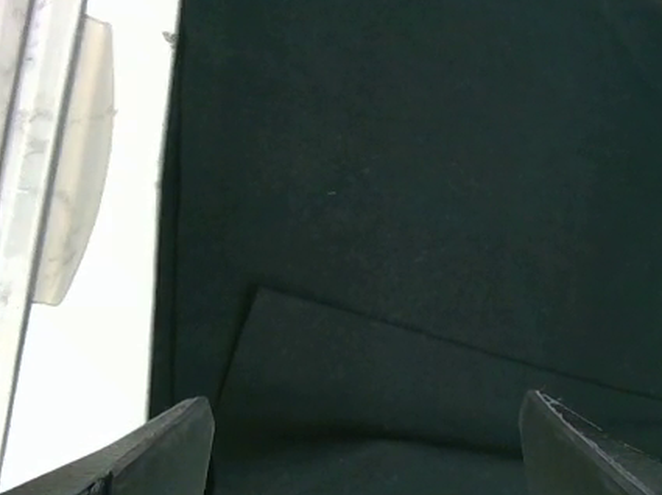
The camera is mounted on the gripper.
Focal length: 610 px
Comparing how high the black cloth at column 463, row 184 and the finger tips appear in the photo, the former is higher.
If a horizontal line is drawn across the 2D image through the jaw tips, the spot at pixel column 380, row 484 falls below it.
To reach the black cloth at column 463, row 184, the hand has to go right.
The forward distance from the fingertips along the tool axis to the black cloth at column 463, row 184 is 0.220 m.
